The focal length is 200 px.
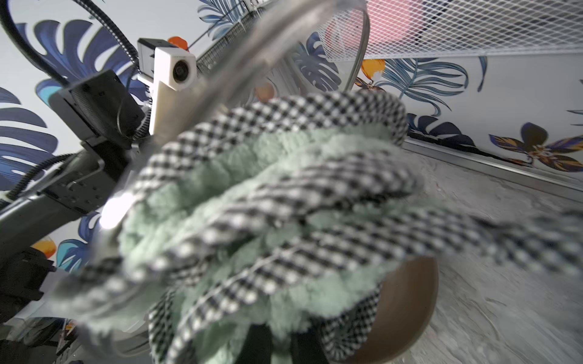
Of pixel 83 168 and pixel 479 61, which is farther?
pixel 479 61

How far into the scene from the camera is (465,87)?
409mm

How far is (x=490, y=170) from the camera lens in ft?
1.421

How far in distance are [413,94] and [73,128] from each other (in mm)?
639

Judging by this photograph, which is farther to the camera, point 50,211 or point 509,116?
point 509,116

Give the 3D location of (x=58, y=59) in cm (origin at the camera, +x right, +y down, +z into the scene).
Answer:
(-53.4, -26.3, 48.3)

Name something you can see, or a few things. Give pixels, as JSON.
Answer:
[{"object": "crumpled mint cloth", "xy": [268, 204]}]

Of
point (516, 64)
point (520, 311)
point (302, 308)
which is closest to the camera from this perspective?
point (302, 308)

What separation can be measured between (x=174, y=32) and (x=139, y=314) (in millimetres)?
717

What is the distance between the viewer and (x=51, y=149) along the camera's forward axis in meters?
0.528

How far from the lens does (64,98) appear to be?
22.7 centimetres

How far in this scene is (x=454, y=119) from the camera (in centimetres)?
47.8

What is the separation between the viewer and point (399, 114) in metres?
0.082

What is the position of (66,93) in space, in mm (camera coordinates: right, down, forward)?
(-239, -88, 225)

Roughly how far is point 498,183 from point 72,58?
99.4 centimetres

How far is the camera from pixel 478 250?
0.175 ft

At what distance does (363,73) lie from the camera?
1.823 ft

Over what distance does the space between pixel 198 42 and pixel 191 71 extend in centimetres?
49.2
